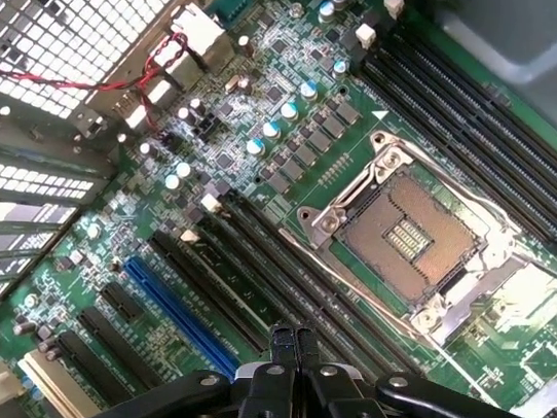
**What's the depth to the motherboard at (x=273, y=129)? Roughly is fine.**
21 cm

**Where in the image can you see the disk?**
disk not found

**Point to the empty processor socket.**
(x=407, y=233)

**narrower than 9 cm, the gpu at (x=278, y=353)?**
not found

